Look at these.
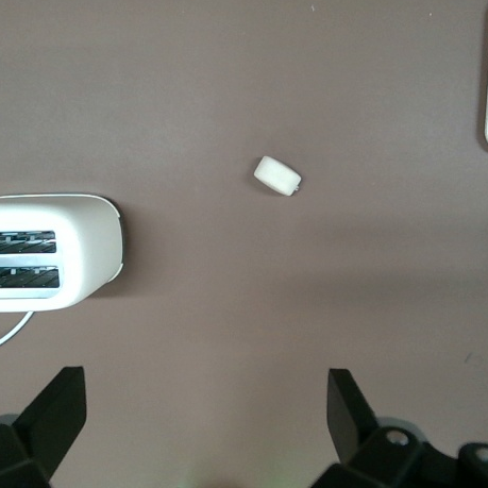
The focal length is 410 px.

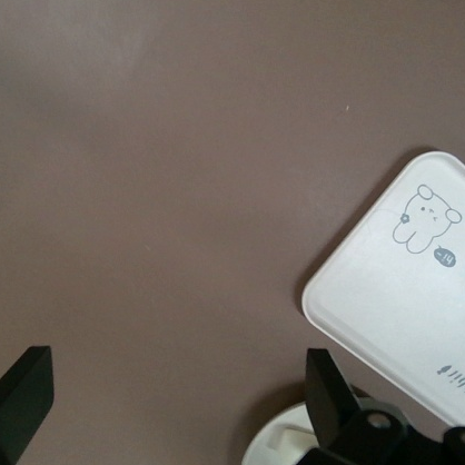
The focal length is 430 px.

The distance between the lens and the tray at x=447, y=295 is 46.5 cm.
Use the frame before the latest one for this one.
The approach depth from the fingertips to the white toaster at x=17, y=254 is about 33.1 cm.
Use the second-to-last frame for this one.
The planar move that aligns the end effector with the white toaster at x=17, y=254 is 24.8 cm left and 1.3 cm up.
